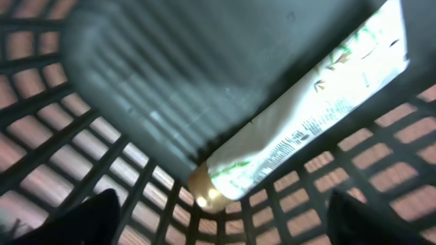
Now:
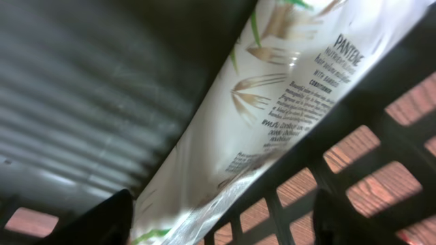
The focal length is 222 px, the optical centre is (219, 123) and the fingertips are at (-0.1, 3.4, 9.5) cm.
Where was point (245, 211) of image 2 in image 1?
[279, 179]
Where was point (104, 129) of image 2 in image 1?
[208, 102]
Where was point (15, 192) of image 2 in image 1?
[126, 133]
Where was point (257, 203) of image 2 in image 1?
[289, 173]
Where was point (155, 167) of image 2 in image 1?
[227, 136]
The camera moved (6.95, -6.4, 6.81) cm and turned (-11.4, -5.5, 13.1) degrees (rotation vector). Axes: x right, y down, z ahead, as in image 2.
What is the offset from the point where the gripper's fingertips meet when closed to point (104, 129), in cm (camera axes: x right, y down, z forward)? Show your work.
In image 1: (208, 102)
Lens distortion: small
With the camera's turn undone = (208, 102) rotated by (11.4, 5.5, -13.1) degrees = (219, 57)
Disparity in x = 219 - 104 = 115 px
Pixels from centre = 219 - 219 = 0 px
Depth = (focal length * move right - pixels from centre * move ahead) / disparity = (222 * 6.95 - 0 * 6.81) / 115 = (1542.9 - 0) / 115 = 1542.9 / 115 = 13.4 cm
Right of the camera = (x - centre x) * depth / focal length = (104 - 219) * 13.4 / 222 = -6.9 cm
Down from the camera = (y - centre y) * depth / focal length = (129 - 123) * 13.4 / 222 = 0.4 cm
From the fingertips = (right, down, depth) - fingertips = (-6.9, 0.4, 13.4) - (-0.1, 3.4, 9.5) = (-6.8, -3.0, 3.9) cm
Would the fingertips close on that exact spot? no
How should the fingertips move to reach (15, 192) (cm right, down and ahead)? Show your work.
In image 1: (126, 133)
Lens distortion: small
With the camera's turn undone = (126, 133) rotated by (11.4, 5.5, -13.1) degrees = (149, 107)
Disparity in x = 149 - 15 = 134 px
Pixels from centre = 149 - 219 = -70 px
Depth = (focal length * move right - pixels from centre * move ahead) / disparity = (222 * 6.95 - (-70) * 6.81) / 134 = (1542.9 - (-476.7)) / 134 = 2019.6 / 134 = 15.1 cm
Right of the camera ~ -14.0 cm
Down from the camera ~ 4.8 cm
From the fingertips = (right, down, depth) - fingertips = (-14.0, 4.8, 15.1) - (-0.1, 3.4, 9.5) = (-13.9, 1.4, 5.6) cm
Would the fingertips close on that exact spot? no
